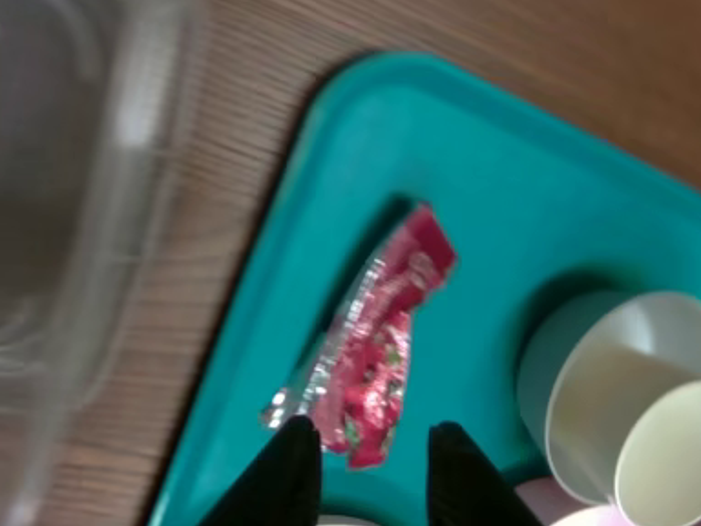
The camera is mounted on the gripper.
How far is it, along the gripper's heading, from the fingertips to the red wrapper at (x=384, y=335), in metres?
about 0.160 metres
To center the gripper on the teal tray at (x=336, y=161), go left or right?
left
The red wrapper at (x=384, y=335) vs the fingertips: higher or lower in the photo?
higher
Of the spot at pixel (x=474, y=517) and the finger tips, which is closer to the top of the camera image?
the finger tips
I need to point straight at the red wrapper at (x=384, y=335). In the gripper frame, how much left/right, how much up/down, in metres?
right: 0.004 metres, then down: 0.093 metres
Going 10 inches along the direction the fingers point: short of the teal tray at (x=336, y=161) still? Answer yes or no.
no
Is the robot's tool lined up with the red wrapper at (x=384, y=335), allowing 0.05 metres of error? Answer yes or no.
no
